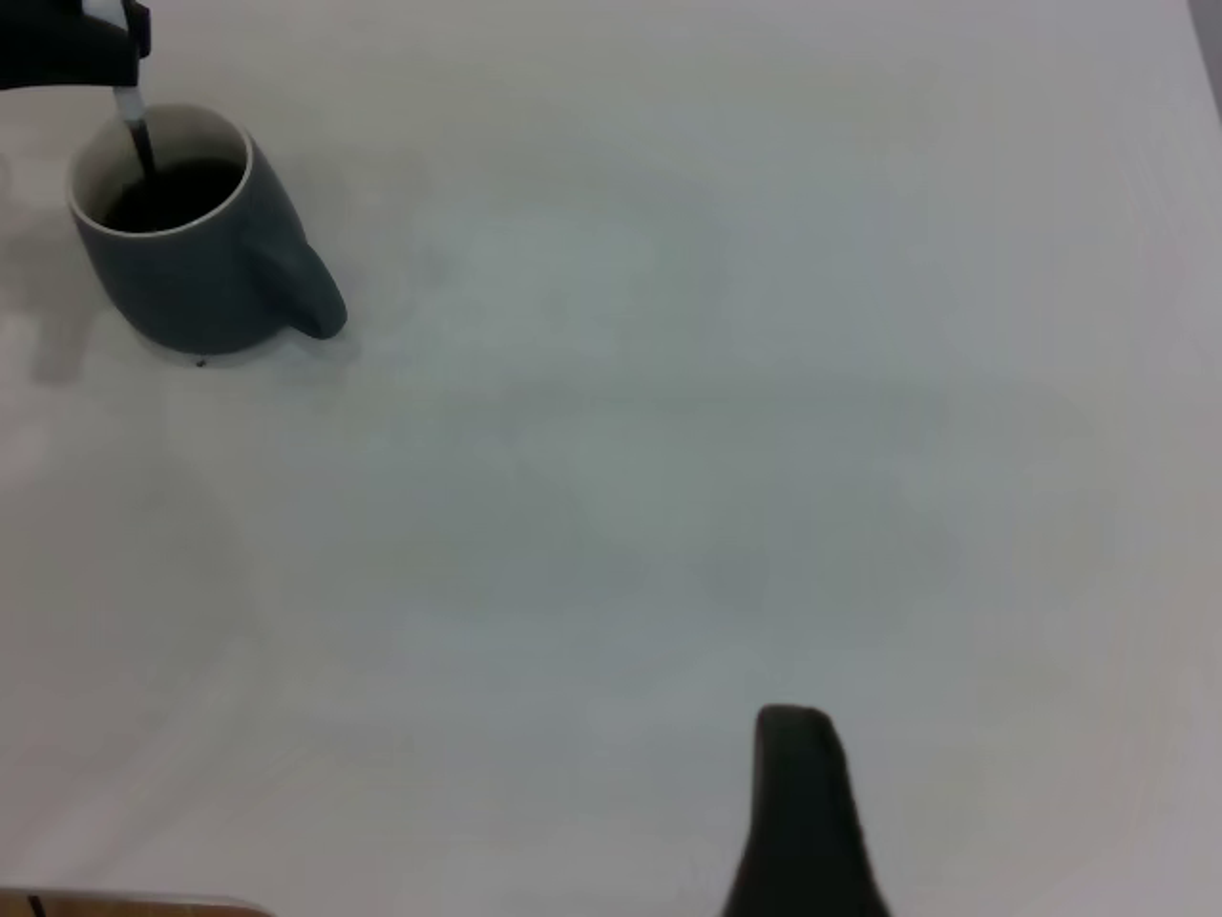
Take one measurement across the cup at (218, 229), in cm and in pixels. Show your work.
Physical size ~ 9.5 cm
Opposite edges: (108, 291), (285, 193)
Size in pixels = sqrt((285 - 108)**2 + (291 - 193)**2) = 202 px
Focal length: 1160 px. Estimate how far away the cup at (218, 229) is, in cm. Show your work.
Distance = focal length * physical size / size in pixels = 1160 * 9.5 / 202 = 54.6 cm
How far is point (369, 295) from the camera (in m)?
0.59
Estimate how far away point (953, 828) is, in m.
0.46
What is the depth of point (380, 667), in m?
0.49
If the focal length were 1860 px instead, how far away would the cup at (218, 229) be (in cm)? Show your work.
Distance = focal length * physical size / size in pixels = 1860 * 9.5 / 202 = 87.5 cm
